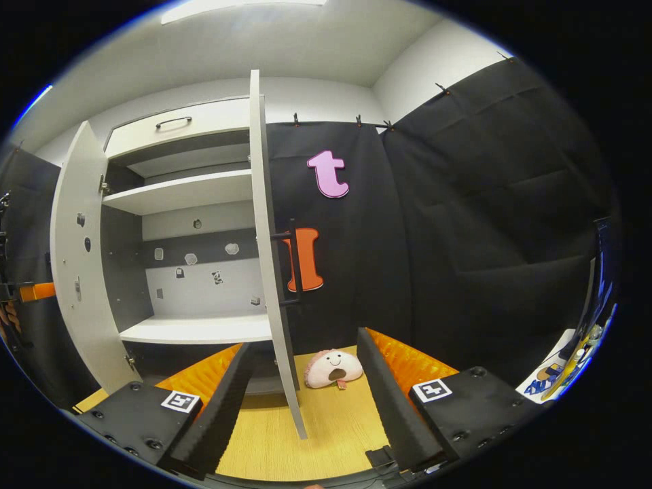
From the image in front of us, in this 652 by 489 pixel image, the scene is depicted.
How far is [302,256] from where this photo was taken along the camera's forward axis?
997 millimetres

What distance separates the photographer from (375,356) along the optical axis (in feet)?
0.345

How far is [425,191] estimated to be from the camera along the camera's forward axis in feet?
3.250

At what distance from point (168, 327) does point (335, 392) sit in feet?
2.092

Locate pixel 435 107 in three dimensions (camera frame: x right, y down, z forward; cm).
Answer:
(58.4, -77.4, 78.9)

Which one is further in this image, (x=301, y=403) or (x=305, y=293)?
(x=305, y=293)

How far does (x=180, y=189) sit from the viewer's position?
1.594 ft

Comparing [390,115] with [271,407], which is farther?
[390,115]

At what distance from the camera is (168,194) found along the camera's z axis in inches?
19.67

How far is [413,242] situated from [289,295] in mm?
704

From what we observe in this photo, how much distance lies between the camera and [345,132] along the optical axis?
3.645 feet

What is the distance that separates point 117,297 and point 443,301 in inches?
51.95

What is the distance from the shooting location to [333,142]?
1.080 meters

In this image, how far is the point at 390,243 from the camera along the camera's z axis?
1.088m

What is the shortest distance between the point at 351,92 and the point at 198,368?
249.3 centimetres

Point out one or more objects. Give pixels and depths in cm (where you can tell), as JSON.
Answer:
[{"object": "closed drawer", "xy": [177, 125], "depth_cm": 43.4}, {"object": "wooden floor", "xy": [282, 435]}, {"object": "back panel", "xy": [201, 272], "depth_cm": 72.8}, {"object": "small smiling plush toy", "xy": [333, 369], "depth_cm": 66.5}]

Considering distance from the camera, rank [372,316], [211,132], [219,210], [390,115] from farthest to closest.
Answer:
[390,115] > [372,316] > [219,210] > [211,132]

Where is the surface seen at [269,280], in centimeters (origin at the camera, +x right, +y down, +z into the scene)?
(-6.6, 4.9, 24.6)
